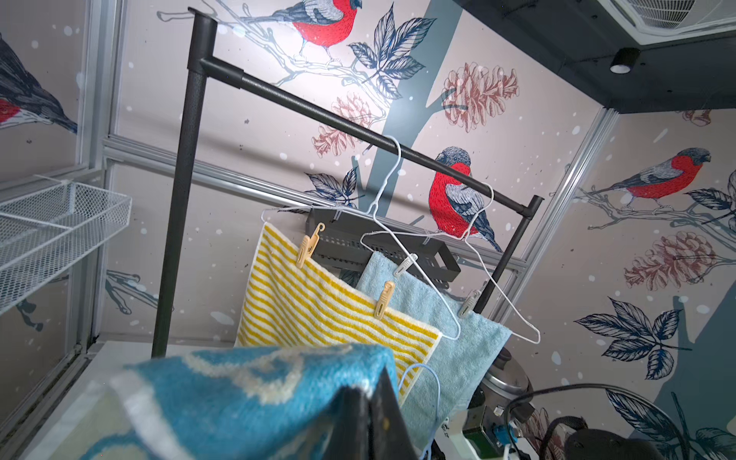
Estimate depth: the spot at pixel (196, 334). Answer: 68.7 centimetres
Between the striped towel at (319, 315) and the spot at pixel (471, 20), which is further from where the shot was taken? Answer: The spot at pixel (471, 20)
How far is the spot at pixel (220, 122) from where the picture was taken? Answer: 54.7 centimetres
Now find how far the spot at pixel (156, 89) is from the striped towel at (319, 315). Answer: 50.4 centimetres
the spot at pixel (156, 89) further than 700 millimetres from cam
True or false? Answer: False
